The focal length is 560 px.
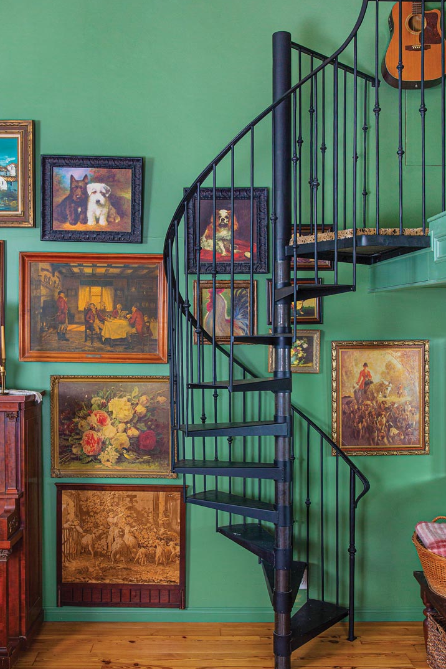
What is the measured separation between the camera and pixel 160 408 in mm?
3292

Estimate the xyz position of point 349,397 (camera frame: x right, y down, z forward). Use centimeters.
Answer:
(75, 37, 330)

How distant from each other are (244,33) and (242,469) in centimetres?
247

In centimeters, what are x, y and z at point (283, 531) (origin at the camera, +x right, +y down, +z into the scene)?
(31, 100, 282)

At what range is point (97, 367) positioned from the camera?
3.30 m

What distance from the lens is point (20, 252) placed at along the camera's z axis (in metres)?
3.26

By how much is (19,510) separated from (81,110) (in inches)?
89.6

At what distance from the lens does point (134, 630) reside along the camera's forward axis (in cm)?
316

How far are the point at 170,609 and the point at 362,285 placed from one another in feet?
7.28

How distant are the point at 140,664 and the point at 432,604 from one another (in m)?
1.51

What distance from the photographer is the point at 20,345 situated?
3.26 meters

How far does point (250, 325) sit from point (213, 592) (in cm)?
159

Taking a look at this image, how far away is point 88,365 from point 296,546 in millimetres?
1641

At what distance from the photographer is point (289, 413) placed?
2.87m

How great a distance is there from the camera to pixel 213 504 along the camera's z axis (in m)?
2.87

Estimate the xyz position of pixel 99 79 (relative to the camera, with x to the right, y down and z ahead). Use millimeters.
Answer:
(-723, -1491, 3250)

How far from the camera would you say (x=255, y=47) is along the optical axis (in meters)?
3.25

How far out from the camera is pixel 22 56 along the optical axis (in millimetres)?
3234
